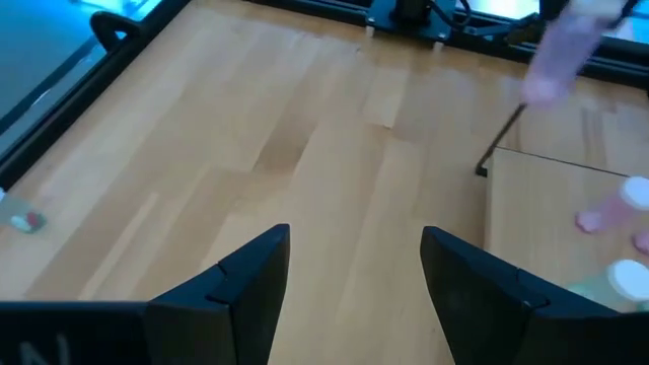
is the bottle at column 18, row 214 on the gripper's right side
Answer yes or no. No
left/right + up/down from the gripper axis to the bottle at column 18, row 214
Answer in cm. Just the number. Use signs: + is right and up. (-32, -8)
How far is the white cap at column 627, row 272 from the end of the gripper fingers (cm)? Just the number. 23
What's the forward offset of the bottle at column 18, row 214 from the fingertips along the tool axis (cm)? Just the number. 19
